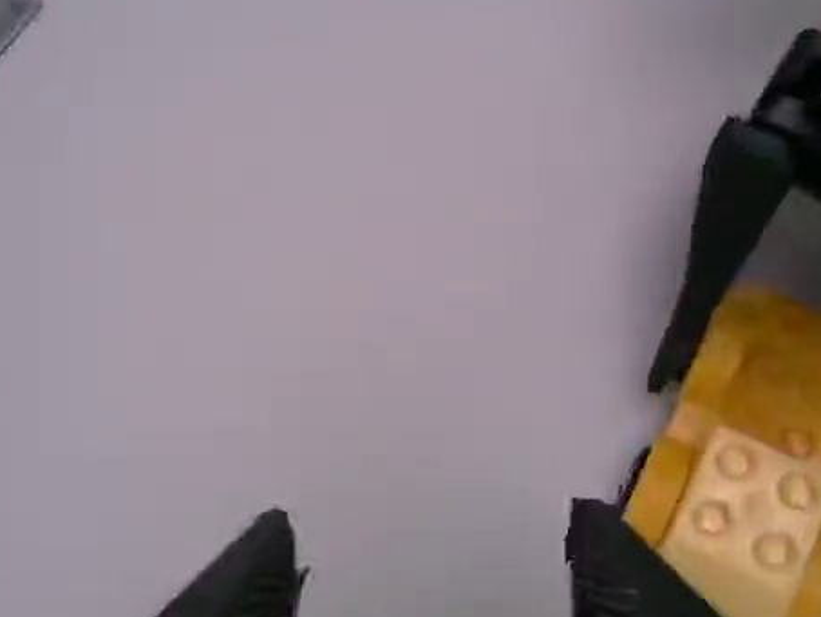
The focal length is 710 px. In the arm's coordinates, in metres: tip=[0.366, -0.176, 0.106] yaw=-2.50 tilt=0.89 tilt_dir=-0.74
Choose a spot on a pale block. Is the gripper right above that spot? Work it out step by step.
Pale block: pixel (751, 514)
Where the gripper would land: (538, 571)
Offset right in the picture ≈ 0.058 m
Offset up in the picture ≈ 0.011 m
Picture right, in the arm's axes = (cos(yaw), sin(yaw)) = (cos(-2.50), sin(-2.50)) = (-0.801, -0.598)
Picture up, in the arm's axes = (-sin(yaw), cos(yaw)) = (0.598, -0.801)
Move = offset right × picture right + offset up × picture up = 0.058 × (-0.801, -0.598) + 0.011 × (0.598, -0.801) = (-0.040, -0.043) m
Target = tip + move = (0.366, -0.176) + (-0.040, -0.043) = (0.326, -0.219) m
Length of the move = √((-0.040)² + (-0.043)²) = 0.059 m
Lined up (within 0.02 m)? 0.059 ≥ 0.02, so no
